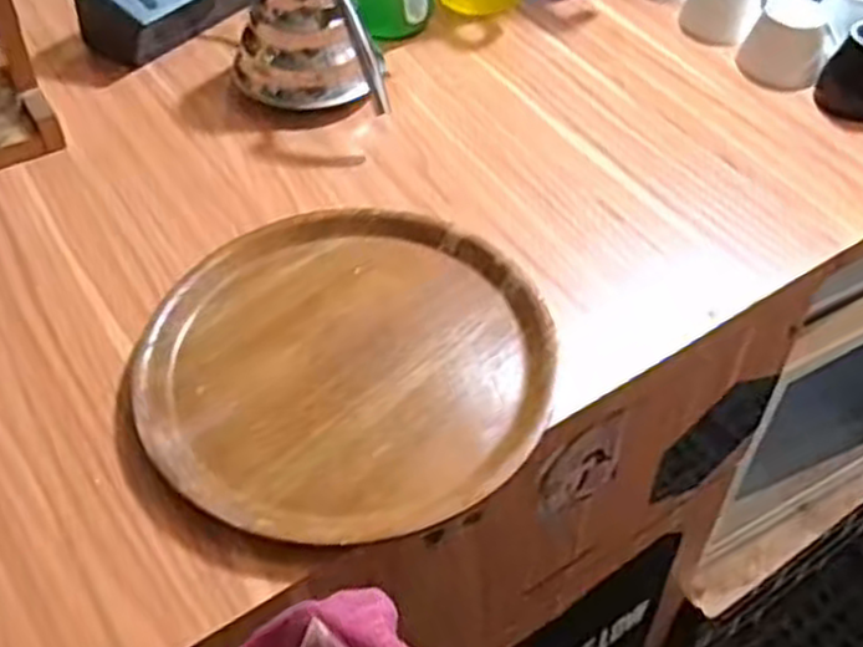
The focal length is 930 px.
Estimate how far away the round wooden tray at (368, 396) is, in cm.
67.7
